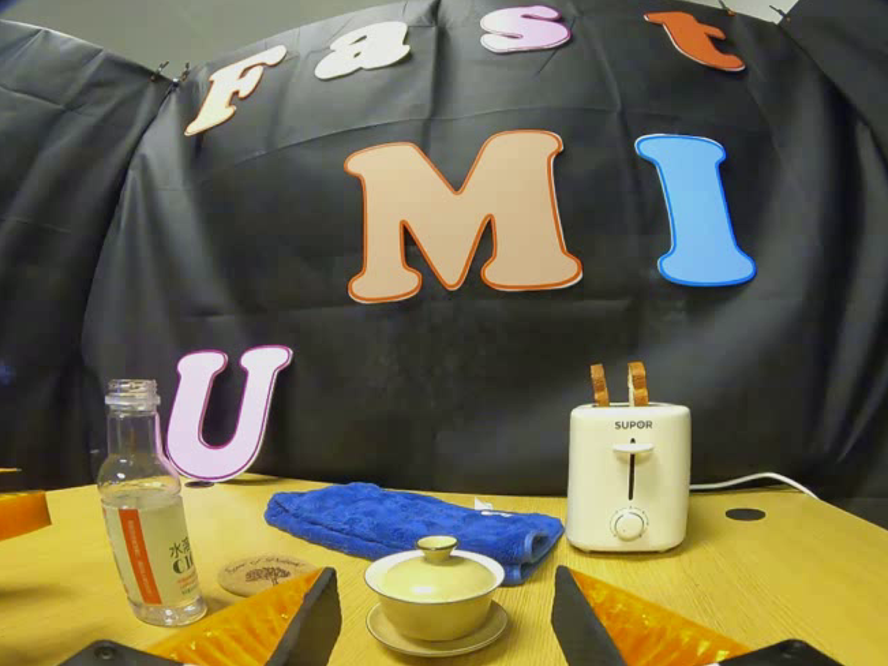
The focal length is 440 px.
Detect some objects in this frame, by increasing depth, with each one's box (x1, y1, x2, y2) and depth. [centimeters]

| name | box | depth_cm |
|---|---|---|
| clear plastic bottle | [97, 379, 206, 626] | 22.6 |
| round wooden coaster | [218, 554, 318, 598] | 33.1 |
| white toaster | [565, 403, 692, 553] | 40.1 |
| blue towel | [265, 483, 563, 585] | 45.4 |
| colorful letter cutout | [636, 134, 756, 287] | 58.0 |
| colorful letter cutout | [344, 130, 582, 303] | 65.3 |
| colorful letter cutout | [165, 345, 292, 482] | 74.5 |
| colorful letter cutout | [184, 45, 286, 136] | 78.3 |

